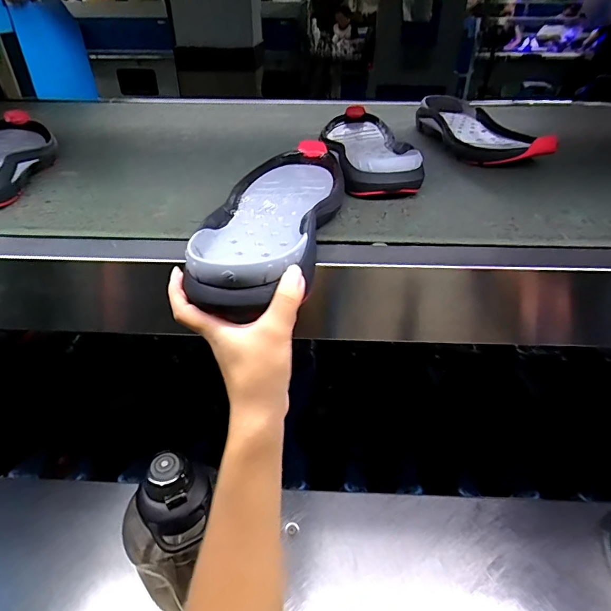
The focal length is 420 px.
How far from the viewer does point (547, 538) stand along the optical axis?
1.962 ft

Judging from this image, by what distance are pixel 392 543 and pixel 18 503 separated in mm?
560

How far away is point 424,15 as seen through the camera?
2.204 m

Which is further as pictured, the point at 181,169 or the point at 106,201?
the point at 181,169

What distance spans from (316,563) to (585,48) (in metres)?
2.167

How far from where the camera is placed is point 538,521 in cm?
61.6

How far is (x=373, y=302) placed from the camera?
855mm

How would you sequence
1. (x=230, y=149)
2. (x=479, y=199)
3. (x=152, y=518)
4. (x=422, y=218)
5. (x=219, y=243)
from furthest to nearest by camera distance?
(x=230, y=149) > (x=479, y=199) > (x=422, y=218) > (x=152, y=518) > (x=219, y=243)

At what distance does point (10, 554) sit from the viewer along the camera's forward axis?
586mm

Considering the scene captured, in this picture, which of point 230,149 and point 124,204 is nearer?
point 124,204

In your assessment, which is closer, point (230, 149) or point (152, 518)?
point (152, 518)

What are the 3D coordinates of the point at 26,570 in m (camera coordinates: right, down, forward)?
(-0.376, 0.357, 0.569)

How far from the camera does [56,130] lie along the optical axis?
31.23 inches

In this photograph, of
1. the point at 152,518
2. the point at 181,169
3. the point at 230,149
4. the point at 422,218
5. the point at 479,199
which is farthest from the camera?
the point at 230,149

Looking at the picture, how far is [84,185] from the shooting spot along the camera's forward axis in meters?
0.570

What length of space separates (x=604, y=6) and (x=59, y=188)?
154.1cm

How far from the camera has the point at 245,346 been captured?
29.2 centimetres

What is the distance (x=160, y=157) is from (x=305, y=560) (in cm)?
64.2

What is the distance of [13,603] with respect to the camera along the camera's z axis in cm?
53.8

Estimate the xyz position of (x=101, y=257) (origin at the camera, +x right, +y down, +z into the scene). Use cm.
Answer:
(-19.9, -4.7, 41.1)

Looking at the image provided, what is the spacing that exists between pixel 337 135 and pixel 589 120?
0.426 m

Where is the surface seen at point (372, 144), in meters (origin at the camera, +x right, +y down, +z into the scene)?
(0.104, -0.248, 0.652)

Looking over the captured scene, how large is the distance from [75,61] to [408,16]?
1.867 meters
